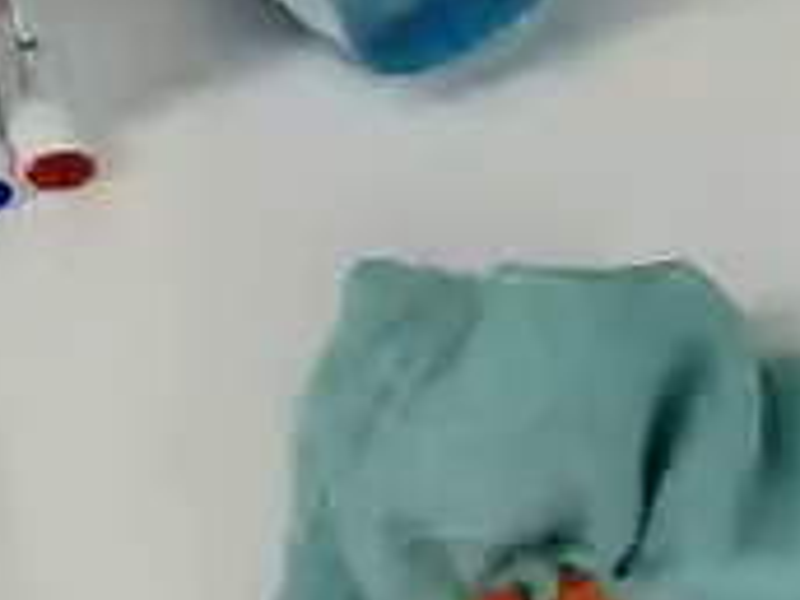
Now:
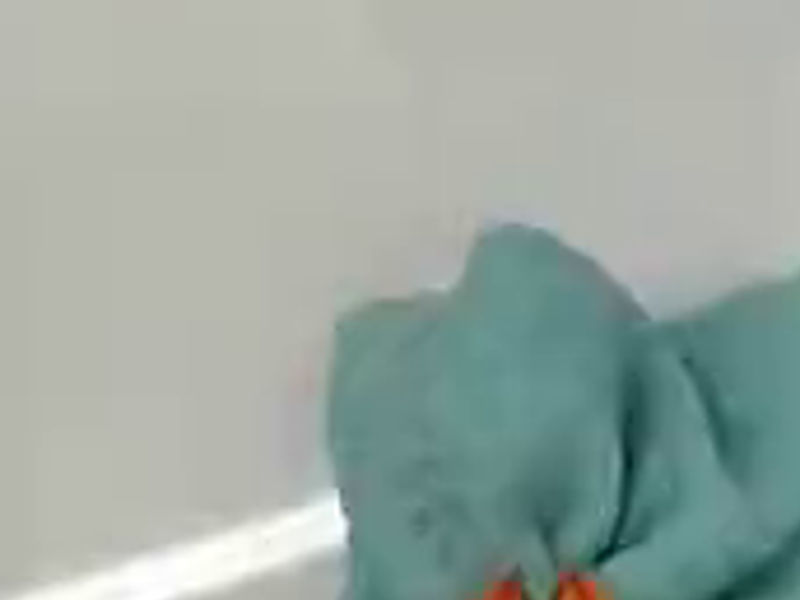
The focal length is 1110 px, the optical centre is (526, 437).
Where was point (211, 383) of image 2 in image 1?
out of view
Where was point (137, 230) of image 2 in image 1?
out of view
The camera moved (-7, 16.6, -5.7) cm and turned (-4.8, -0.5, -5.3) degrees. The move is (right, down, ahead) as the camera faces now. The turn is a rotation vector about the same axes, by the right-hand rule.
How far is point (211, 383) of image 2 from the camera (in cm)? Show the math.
Match in image 1: out of view, so can't triangulate
Estimated depth ≈ 29.1 cm
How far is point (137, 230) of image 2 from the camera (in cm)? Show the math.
Match in image 1: out of view, so can't triangulate
Estimated depth ≈ 30.1 cm
